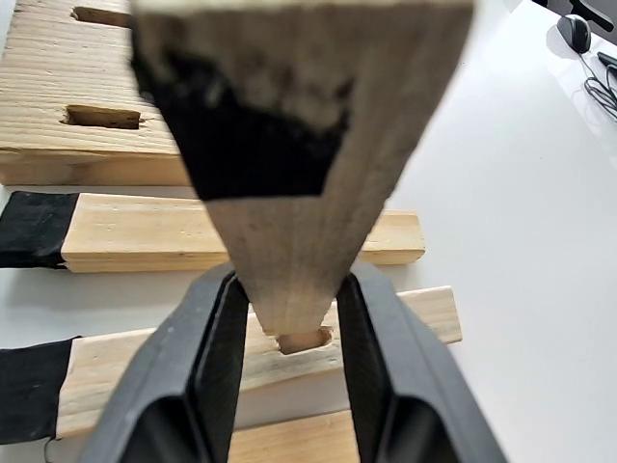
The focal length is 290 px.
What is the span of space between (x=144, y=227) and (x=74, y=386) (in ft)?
0.23

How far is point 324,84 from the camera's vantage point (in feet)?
0.11

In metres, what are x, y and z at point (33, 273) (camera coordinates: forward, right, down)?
(0.133, -0.123, 0.011)

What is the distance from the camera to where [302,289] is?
7.8 centimetres

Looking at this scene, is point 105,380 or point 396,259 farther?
point 396,259

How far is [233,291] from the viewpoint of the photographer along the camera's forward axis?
3.03 inches

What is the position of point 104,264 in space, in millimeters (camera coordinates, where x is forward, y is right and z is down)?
(139, -94, 8)

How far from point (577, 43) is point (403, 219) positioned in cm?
73.8

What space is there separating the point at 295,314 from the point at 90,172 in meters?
0.14

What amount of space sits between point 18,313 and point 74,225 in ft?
0.14

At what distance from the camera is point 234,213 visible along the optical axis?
51 mm

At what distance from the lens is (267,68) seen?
1.23 inches

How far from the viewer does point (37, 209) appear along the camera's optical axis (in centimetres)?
13.4

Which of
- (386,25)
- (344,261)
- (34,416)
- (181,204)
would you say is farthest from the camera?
(181,204)

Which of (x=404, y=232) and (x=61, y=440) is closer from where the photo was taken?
(x=61, y=440)

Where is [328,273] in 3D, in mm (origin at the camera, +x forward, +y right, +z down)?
(70, 6, 6)

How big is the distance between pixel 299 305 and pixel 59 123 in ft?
0.50

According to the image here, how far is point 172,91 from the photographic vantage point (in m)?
0.03

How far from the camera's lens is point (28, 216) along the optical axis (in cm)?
13.2

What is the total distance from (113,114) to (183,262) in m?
0.09

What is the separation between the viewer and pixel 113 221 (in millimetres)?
139

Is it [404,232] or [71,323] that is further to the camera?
[404,232]

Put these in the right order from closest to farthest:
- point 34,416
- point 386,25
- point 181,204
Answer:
point 386,25 → point 34,416 → point 181,204
